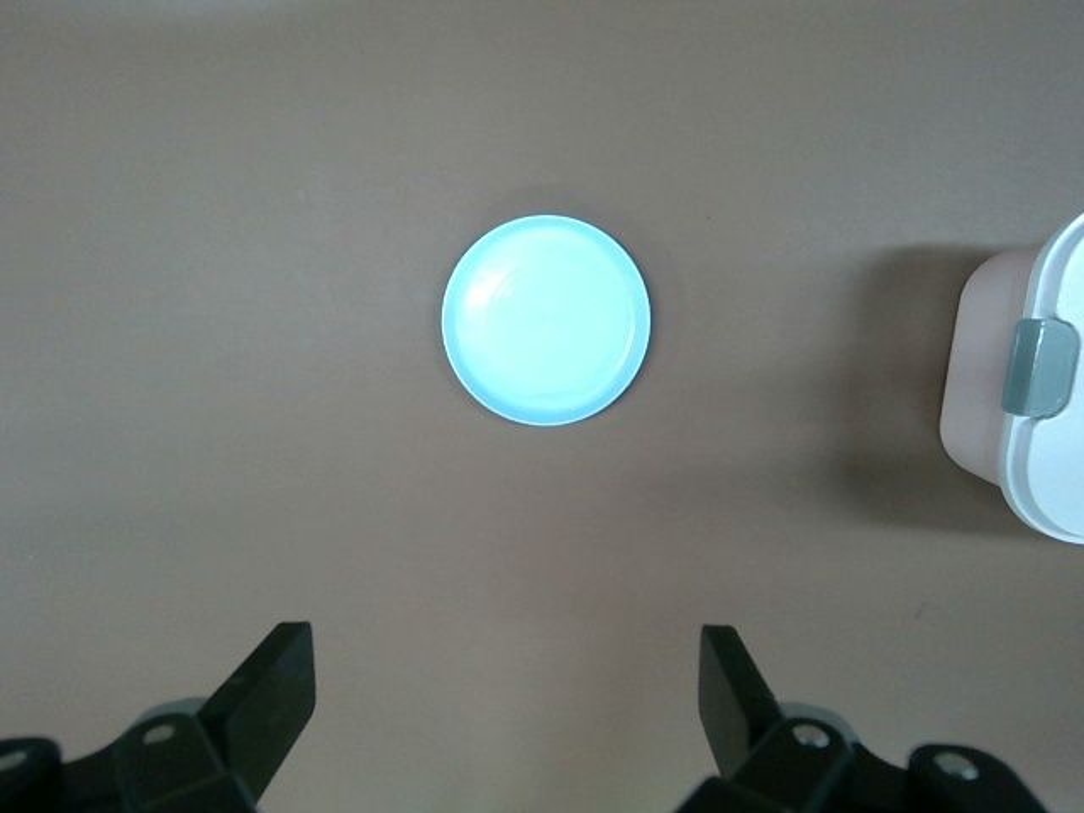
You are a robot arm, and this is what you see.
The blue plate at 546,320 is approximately 18.7 cm in width.
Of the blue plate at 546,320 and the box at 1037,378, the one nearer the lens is the box.
